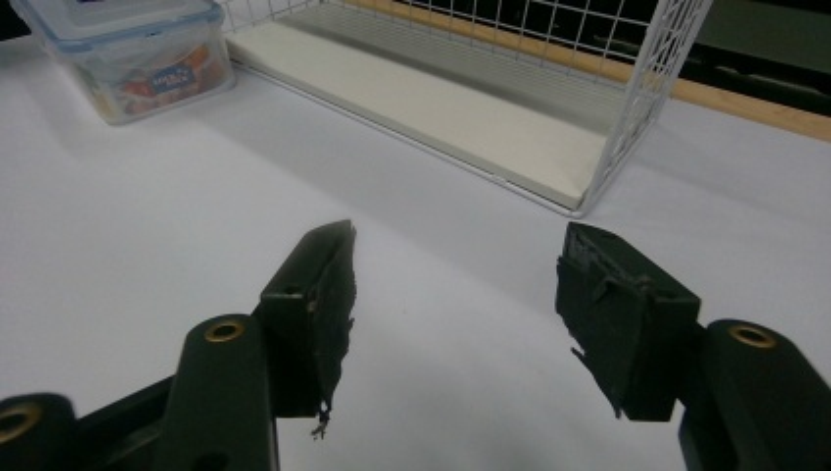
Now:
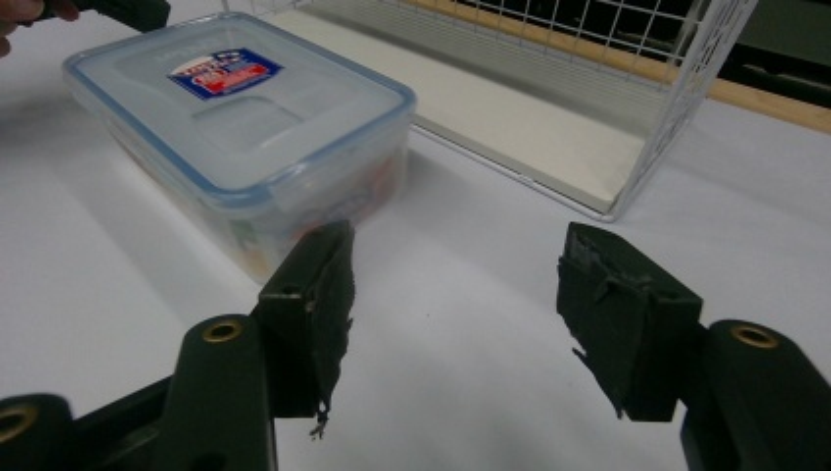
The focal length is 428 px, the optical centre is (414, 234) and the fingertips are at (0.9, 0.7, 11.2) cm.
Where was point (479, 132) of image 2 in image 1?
[453, 135]
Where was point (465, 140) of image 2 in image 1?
[438, 143]
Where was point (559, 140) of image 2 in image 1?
[530, 141]
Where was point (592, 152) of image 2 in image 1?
[561, 151]
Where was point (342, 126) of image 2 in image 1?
[324, 130]
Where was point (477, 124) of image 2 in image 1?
[451, 128]
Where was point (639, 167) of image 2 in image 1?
[605, 165]
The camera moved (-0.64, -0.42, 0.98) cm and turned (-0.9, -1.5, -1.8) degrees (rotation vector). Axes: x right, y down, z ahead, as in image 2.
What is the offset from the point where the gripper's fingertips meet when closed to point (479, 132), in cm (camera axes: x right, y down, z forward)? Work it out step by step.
In image 1: (453, 135)
Lens distortion: small
Without the rotation = (453, 135) rotated by (0.9, 1.5, 1.8) degrees = (468, 129)
Shift in x = 468 − 479 = -11 px
Pixels from centre = 468 − 414 = 54 px
Depth = (focal length × move right − pixels from centre × move ahead) ÷ shift = (428 × (-0.64) − 54 × 0.98) ÷ (-11) = (-273.92 − 52.92) ÷ (-11) = -326.84 ÷ (-11) = 29.7 cm
Right of the camera = (x − centre x) × depth ÷ focal length = (479 − 414) × 29.7 ÷ 428 = 4.5 cm
Down from the camera = (y − centre y) × depth ÷ focal length = (132 − 234) × 29.7 ÷ 428 = -7.1 cm
Offset = (right, down, depth) − fingertips = (4.5, -7.1, 29.7) − (0.9, 0.7, 11.2) = (3.6, -7.8, 18.5) cm
Would the fingertips close on that exact spot? no
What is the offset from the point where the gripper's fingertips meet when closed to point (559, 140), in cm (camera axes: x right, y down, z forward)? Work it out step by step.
In image 1: (530, 141)
Lens distortion: small
Without the rotation = (530, 141) rotated by (0.9, 1.5, 1.8) degrees = (546, 137)
Shift in x = 546 − 559 = -13 px
Pixels from centre = 546 − 414 = 132 px
Depth = (focal length × move right − pixels from centre × move ahead) ÷ shift = (428 × (-0.64) − 132 × 0.98) ÷ (-13) = (-273.92 − 129.36) ÷ (-13) = -403.28 ÷ (-13) = 31.0 cm
Right of the camera = (x − centre x) × depth ÷ focal length = (559 − 414) × 31.0 ÷ 428 = 10.5 cm
Down from the camera = (y − centre y) × depth ÷ focal length = (140 − 234) × 31.0 ÷ 428 = -6.8 cm
Offset = (right, down, depth) − fingertips = (10.5, -6.8, 31.0) − (0.9, 0.7, 11.2) = (9.6, -7.5, 19.8) cm
Would the fingertips close on that exact spot? no
